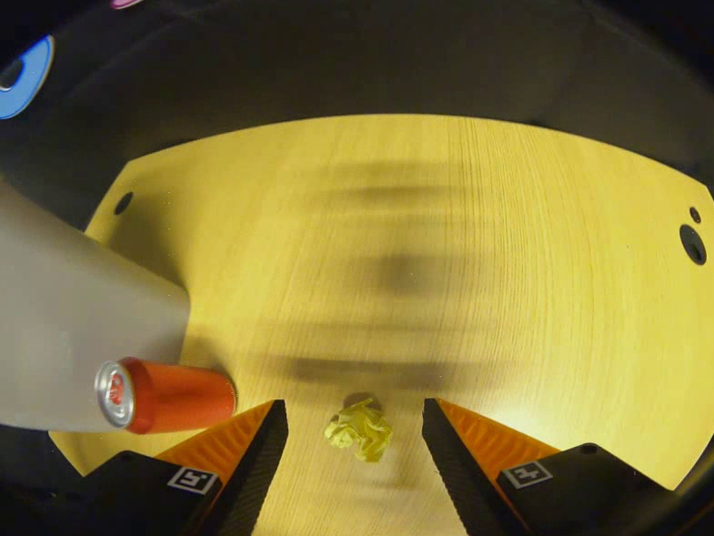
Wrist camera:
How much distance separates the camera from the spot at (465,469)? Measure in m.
0.075
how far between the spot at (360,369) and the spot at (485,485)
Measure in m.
0.155
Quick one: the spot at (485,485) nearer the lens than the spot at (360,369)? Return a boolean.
true
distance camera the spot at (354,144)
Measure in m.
0.291
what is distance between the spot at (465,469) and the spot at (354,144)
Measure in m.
0.320
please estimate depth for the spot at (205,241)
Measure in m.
0.288
